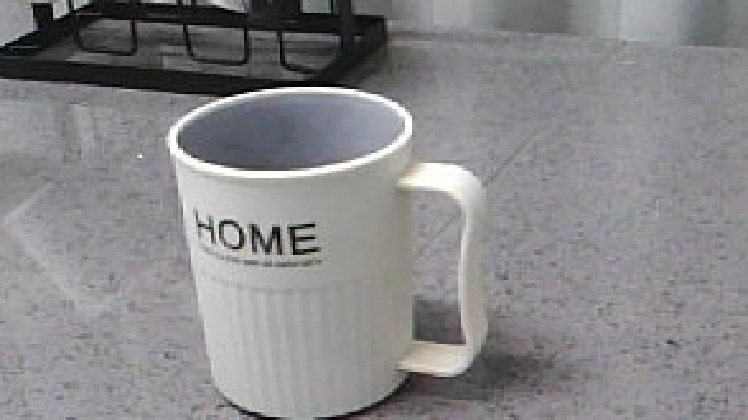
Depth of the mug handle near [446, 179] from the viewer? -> Depth: 410 mm.
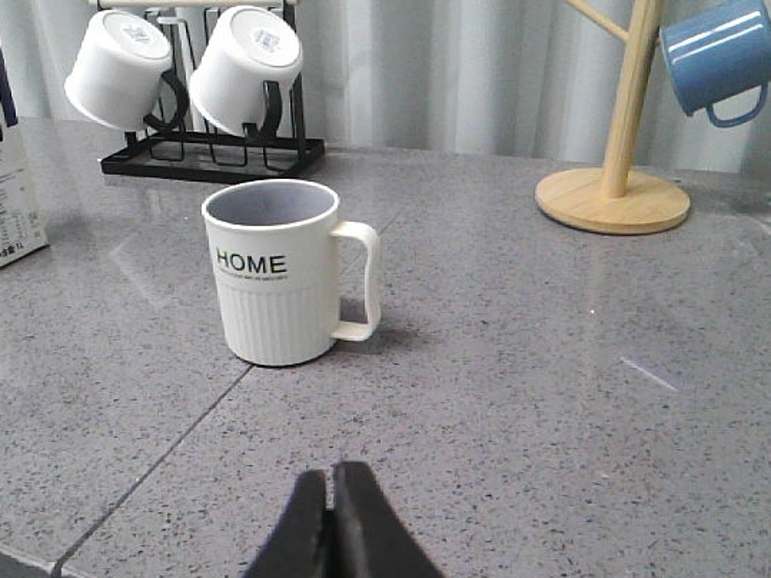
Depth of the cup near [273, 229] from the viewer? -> Depth: 392 mm.
